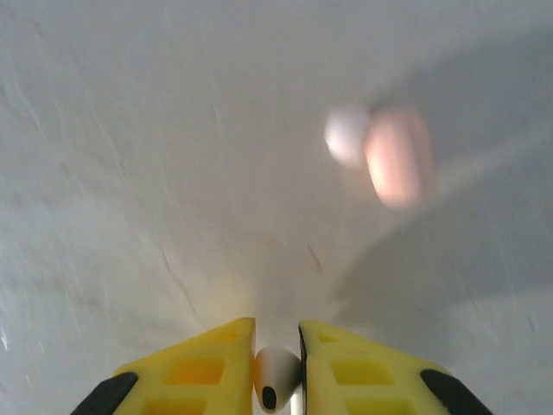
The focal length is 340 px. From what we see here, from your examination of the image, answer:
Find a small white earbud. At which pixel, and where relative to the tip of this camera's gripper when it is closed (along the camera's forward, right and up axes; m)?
[276, 374], offset (-0.013, 0.000, -0.004)

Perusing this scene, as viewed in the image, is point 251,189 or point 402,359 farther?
point 251,189

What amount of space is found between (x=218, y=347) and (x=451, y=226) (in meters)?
0.067

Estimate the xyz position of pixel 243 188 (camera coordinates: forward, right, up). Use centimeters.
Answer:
(9.1, -0.8, 0.6)

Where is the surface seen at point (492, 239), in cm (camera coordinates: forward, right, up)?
(9.0, 5.9, -0.8)

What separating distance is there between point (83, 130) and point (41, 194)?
0.023 metres

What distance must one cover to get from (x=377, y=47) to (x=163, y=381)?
8.6 cm

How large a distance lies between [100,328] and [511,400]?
127 mm

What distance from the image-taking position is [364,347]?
72 millimetres

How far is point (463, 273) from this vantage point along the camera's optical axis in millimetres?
93

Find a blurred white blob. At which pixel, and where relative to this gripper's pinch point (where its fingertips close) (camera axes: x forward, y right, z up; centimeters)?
(346, 135), offset (-1.1, 1.6, 5.3)

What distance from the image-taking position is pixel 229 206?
0.093 meters

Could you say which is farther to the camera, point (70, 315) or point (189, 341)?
point (70, 315)

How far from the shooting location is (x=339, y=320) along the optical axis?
9.9 centimetres

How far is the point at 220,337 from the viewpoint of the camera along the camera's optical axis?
7.9cm

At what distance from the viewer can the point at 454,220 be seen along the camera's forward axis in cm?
8.9

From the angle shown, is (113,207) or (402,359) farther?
(113,207)

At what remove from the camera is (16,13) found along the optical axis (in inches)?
3.36

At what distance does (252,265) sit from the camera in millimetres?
97
